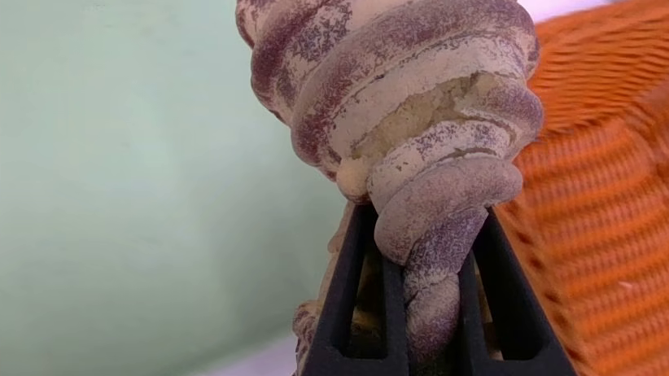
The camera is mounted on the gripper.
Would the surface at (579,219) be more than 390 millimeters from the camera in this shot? No
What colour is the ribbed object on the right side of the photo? The ribbed object on the right is orange.
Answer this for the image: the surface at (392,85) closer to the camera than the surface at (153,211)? Yes
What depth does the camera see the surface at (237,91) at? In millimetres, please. 280 millimeters
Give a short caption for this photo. Twisted, spiral-ridged object close to a black gripper
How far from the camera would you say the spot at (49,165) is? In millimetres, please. 250 millimeters
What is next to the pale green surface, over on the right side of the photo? An orange ribbed object is to the right of the pale green surface.
